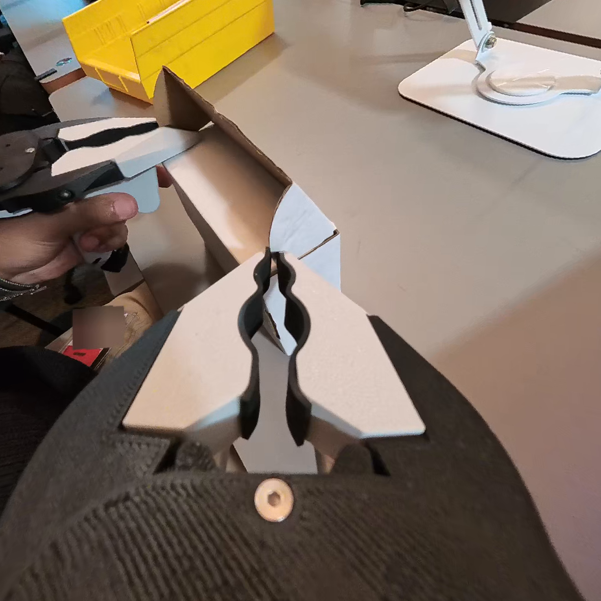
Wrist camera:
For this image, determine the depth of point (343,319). 9.4 centimeters.
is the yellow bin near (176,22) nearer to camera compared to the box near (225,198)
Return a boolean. False
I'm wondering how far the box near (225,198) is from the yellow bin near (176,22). 40.1 centimeters.
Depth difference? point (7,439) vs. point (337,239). 3.7 centimeters.
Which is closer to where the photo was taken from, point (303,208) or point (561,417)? Point (303,208).
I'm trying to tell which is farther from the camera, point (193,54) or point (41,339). Point (41,339).
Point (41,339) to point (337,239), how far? 138.3 centimeters.
